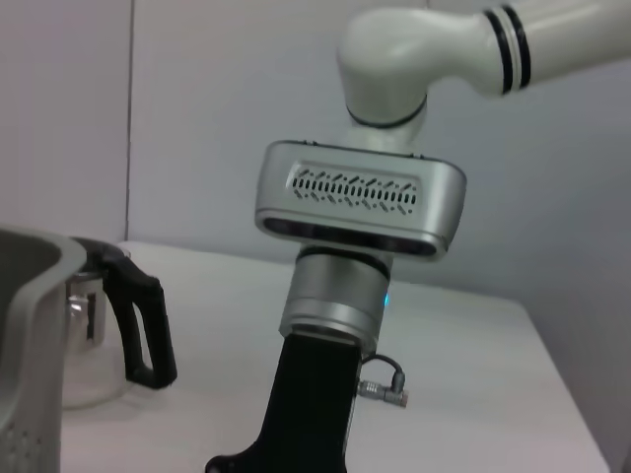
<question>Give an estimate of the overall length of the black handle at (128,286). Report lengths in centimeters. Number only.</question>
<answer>10.7</answer>
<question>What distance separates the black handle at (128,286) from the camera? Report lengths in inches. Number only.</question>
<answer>18.0</answer>
